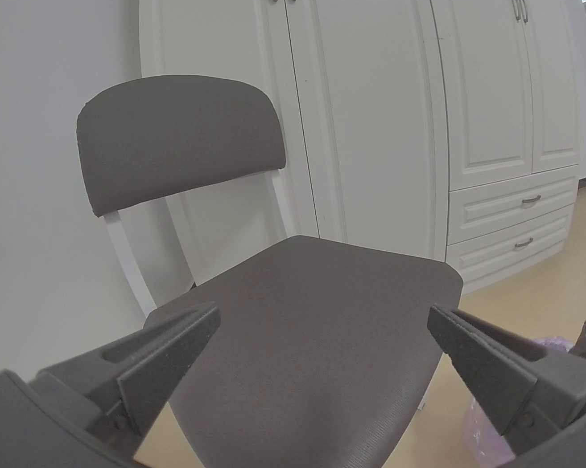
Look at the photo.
Q: Please give distance of the surface at <473, 156> from the surface at <360, 362>. (Unit: mm)
A: roughly 658 mm
Q: How much distance lies between the surface at <431, 114> and the surface at <299, 247>, point to point, in mm?
A: roughly 486 mm
Q: Which is closer to the camera if you compare the surface at <120, 282> and the surface at <299, 247>?
A: the surface at <299, 247>
Q: Quick one: depth of the surface at <360, 362>, in mm?
A: roughly 217 mm
Q: In this picture, how far from the camera is the surface at <473, 156>, in mm?
A: roughly 527 mm
Q: How far off is the surface at <438, 185> from whoever took this picture, in mm?
A: roughly 567 mm
Q: please estimate depth for the surface at <431, 114>
(Unit: mm)
A: roughly 486 mm
Q: Please tell me the depth of the surface at <451, 26> as seen from the camera. (Unit: mm)
A: roughly 373 mm
